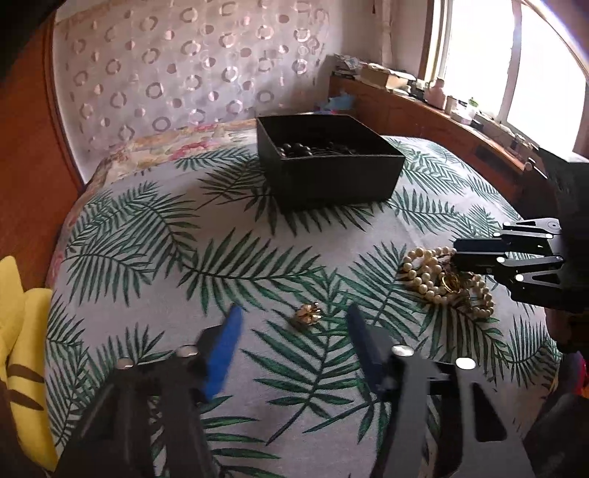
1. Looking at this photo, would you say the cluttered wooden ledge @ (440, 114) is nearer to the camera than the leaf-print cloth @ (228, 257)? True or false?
False
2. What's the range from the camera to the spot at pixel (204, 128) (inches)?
42.7
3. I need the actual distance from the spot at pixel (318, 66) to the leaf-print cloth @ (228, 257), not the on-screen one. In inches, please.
87.0
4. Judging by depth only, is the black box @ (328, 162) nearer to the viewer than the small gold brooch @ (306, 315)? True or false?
False
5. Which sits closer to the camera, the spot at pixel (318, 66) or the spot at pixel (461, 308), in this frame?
spot at pixel (461, 308)
